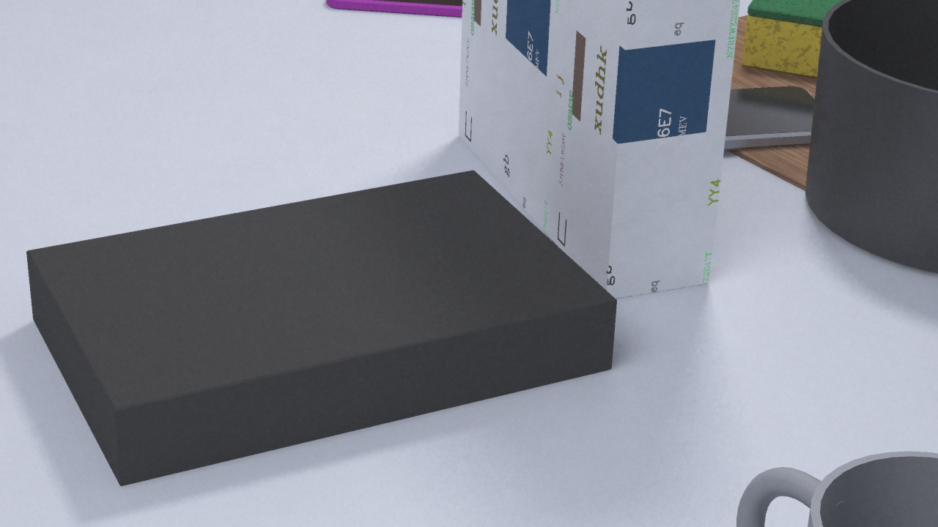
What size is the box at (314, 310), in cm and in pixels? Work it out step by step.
Actual size ≈ 23.2 cm
Edges: (60, 371), (564, 252)
Size in pixels = √((564 − 60)² + (371 − 252)²) = 518 px
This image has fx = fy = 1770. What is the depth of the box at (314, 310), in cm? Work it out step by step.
Distance from the camera = focal length × actual size ÷ size in pixels = 1770 × 23.2 ÷ 518 = 79.3 cm
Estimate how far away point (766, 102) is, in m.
1.049
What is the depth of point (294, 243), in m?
0.817
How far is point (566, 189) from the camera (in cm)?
88.0
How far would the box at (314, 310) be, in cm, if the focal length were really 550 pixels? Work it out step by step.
Distance from the camera = focal length × actual size ÷ size in pixels = 550 × 23.2 ÷ 518 = 24.6 cm
